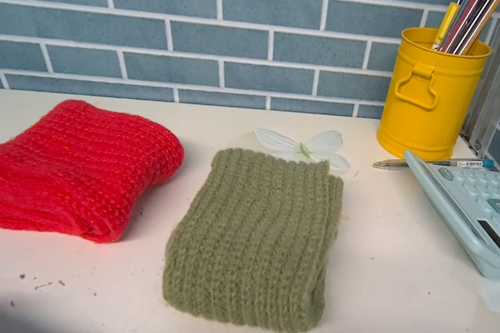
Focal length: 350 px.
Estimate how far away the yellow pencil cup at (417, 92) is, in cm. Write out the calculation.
Physical size ≈ 8.6 cm
Endpoints: (390, 85), (467, 107)
Size in the image = √((467 - 390)² + (107 - 85)²) = 80 px
Distance from the camera = focal length × physical size / size in the image = 350 × 8.6 / 80 = 37.6 cm
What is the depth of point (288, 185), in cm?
26.6
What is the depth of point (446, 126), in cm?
38.4
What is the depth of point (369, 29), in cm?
44.6
